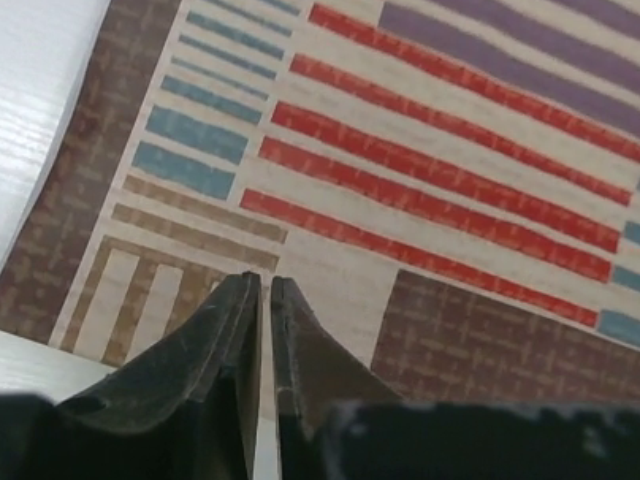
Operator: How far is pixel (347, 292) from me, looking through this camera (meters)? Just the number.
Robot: 0.296
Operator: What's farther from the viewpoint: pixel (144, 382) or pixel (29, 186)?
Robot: pixel (29, 186)
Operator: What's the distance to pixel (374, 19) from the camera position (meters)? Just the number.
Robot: 0.300
